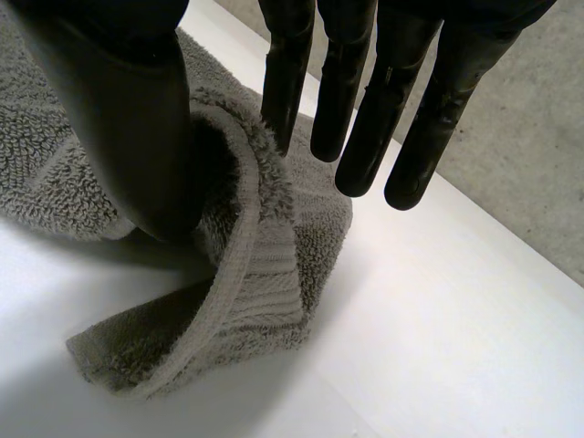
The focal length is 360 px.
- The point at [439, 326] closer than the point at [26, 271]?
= no
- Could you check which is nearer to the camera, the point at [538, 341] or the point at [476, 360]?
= point at [476, 360]
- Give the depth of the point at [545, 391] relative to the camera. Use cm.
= 25.4
